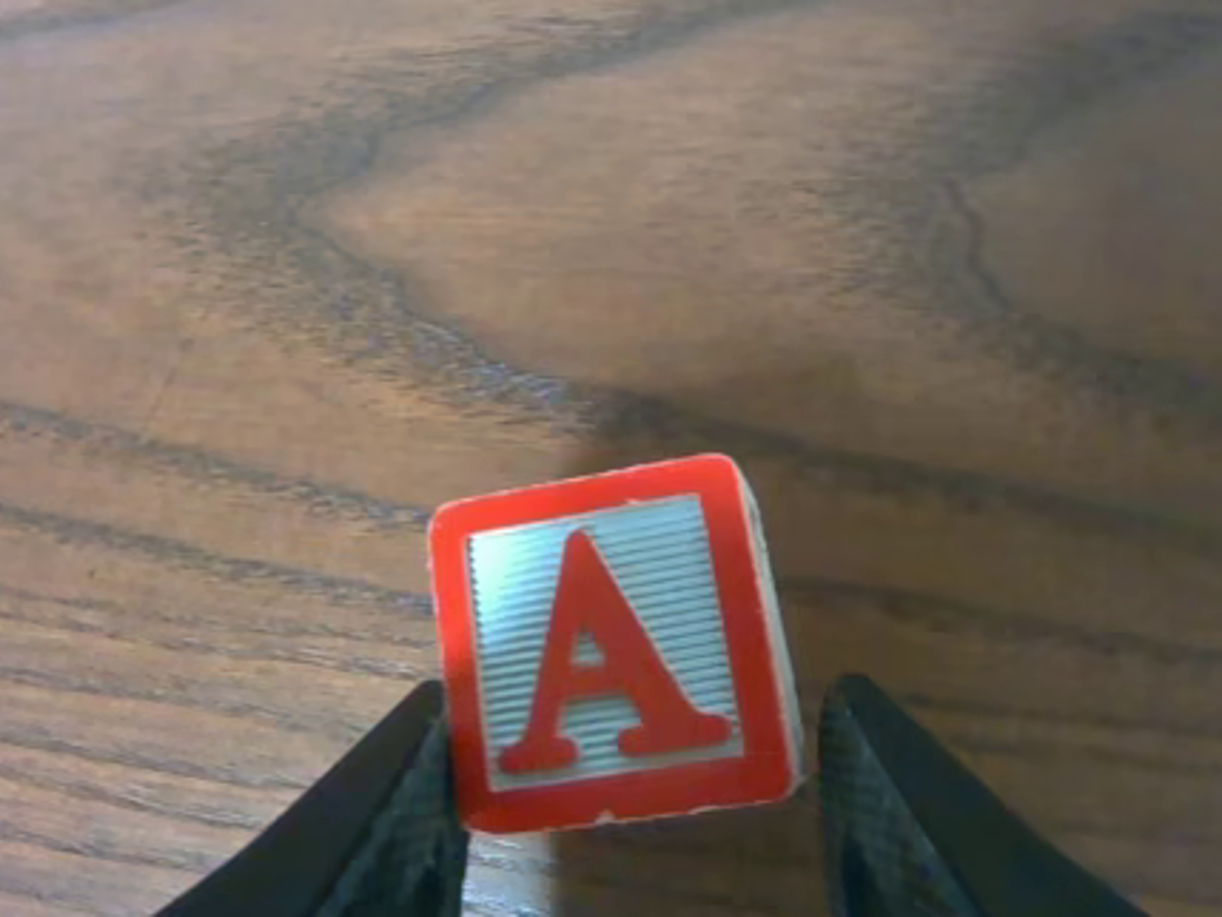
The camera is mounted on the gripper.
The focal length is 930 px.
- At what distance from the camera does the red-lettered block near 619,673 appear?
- 8.3cm.
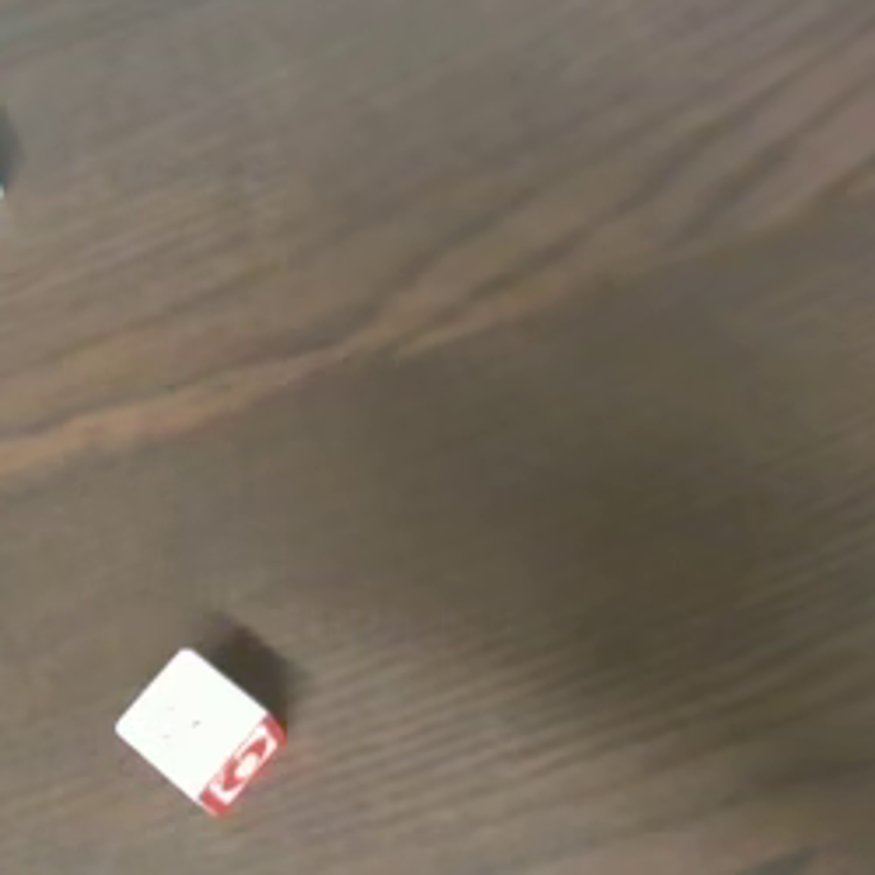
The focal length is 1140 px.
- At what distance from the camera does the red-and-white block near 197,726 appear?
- 30.0cm.
